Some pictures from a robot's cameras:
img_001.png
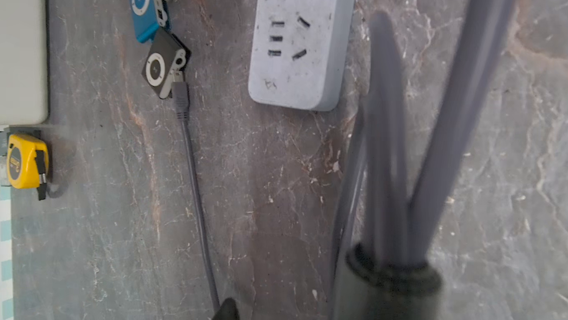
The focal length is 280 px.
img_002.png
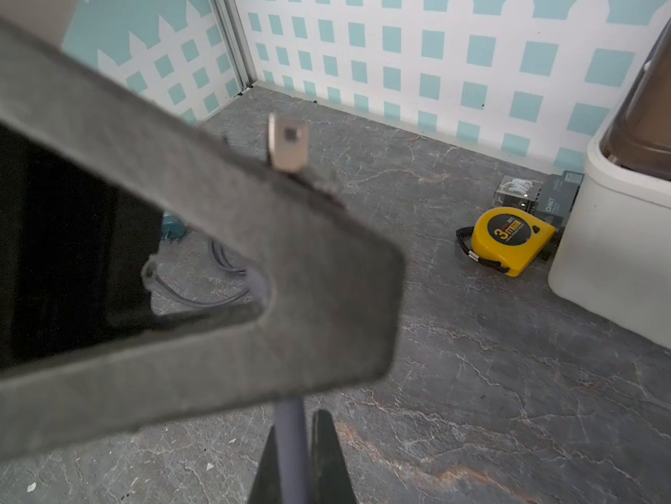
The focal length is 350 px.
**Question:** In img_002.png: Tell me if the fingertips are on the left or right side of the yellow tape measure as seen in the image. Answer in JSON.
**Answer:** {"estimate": "left"}

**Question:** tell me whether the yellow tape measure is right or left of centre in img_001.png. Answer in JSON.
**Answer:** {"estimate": "left"}

